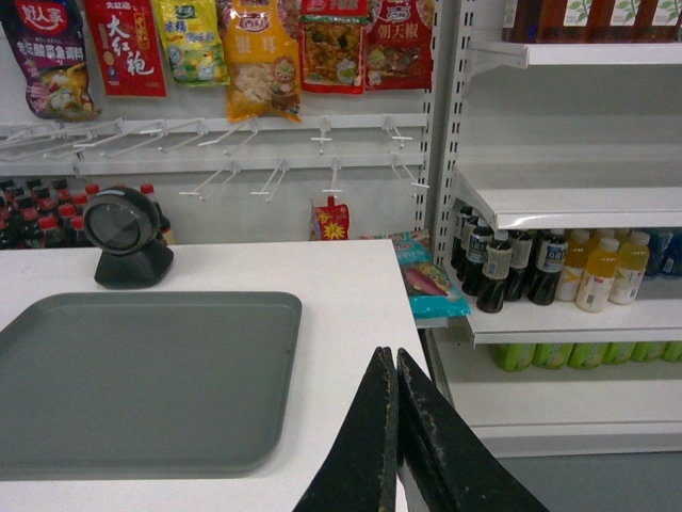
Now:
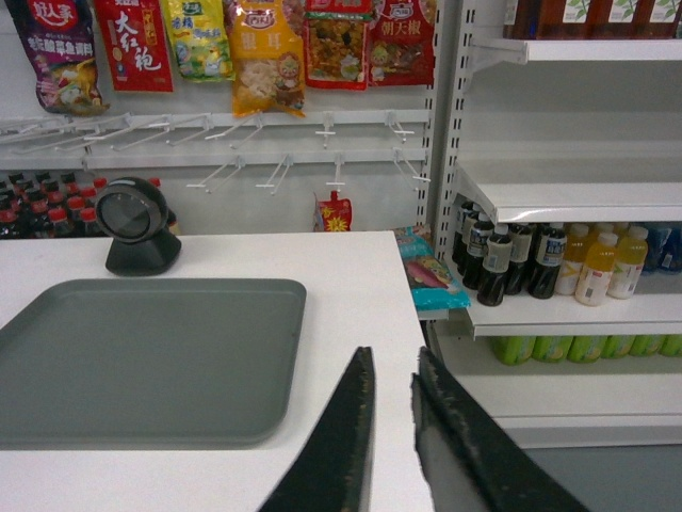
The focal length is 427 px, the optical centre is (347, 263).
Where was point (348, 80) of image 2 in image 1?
[345, 84]
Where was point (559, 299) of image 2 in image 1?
[560, 305]
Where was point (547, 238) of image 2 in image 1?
[547, 244]
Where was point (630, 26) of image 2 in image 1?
[632, 29]
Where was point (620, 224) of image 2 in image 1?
[622, 230]
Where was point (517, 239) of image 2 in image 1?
[517, 245]
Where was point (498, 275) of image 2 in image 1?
[498, 282]
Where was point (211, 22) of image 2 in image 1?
[204, 26]
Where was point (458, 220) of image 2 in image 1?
[457, 225]
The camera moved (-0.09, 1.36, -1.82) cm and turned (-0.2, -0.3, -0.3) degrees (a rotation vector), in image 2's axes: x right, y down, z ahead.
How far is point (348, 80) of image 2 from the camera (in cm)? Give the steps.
In image 1: (345, 84)
Lens distortion: small
With the camera's turn undone = (345, 84) rotated by (0.2, 0.3, 0.3) degrees = (348, 82)
Shift in y = 82 - 80 = 2 px, too small to triangulate
Estimated depth ≈ 100.2 cm
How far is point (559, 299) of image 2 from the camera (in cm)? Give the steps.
In image 1: (560, 305)
Lens distortion: small
With the camera's turn undone = (560, 305) rotated by (0.2, 0.3, 0.3) degrees = (563, 305)
Shift in y = 305 - 299 = 6 px, too small to triangulate
Estimated depth ≈ 107.1 cm
